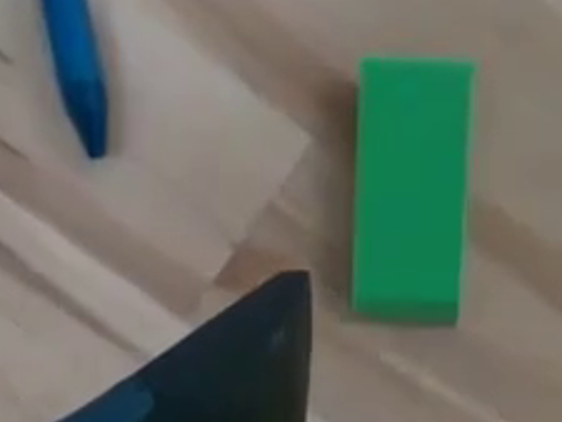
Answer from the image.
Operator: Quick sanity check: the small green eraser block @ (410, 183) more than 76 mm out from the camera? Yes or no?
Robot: yes
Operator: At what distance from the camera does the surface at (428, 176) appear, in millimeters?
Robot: The surface at (428, 176) sits about 141 mm away.
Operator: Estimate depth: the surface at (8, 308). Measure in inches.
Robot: It's roughly 7 in from the lens.
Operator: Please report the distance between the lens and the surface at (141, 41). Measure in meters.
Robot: About 0.15 m.
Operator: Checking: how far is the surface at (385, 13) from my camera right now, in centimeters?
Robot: About 14 cm from the camera.
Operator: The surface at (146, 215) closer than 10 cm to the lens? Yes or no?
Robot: no
